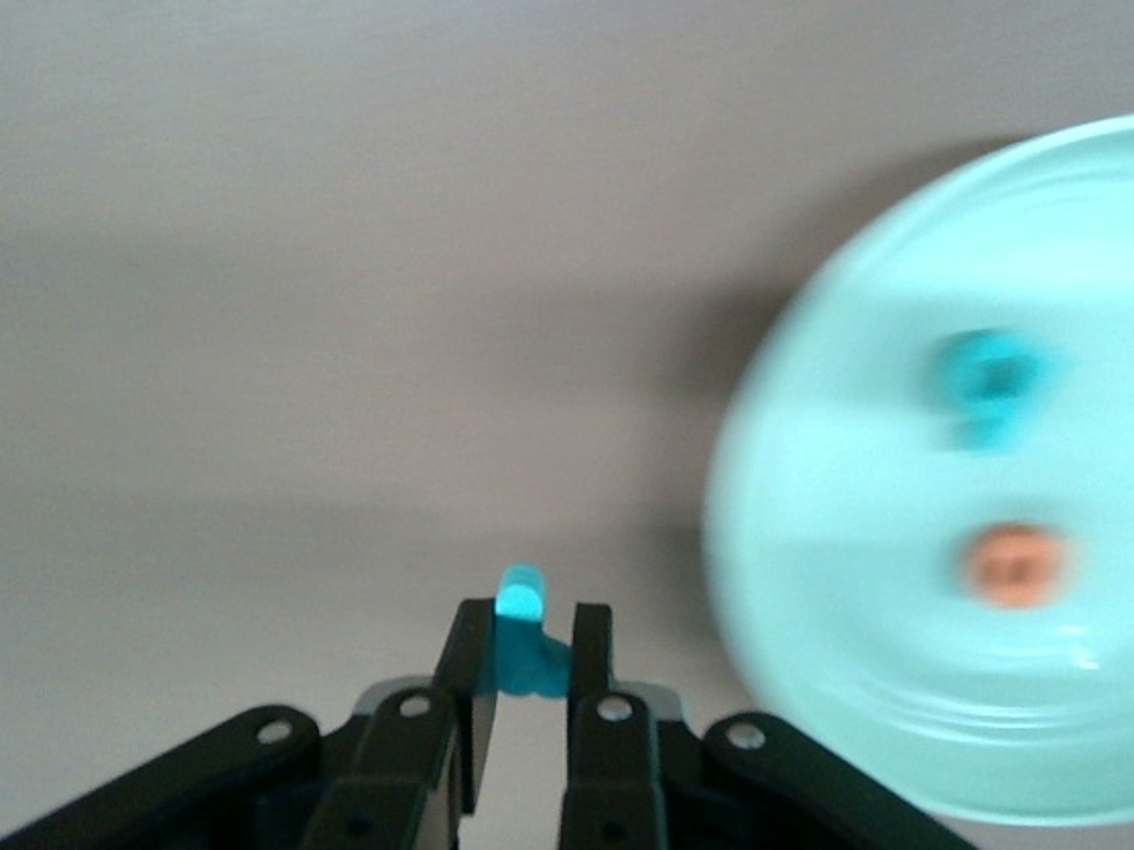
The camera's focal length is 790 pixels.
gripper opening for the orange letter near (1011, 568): 28 millimeters
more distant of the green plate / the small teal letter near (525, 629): the green plate
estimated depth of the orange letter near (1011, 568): 221 millimeters
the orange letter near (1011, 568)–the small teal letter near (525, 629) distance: 151 millimeters
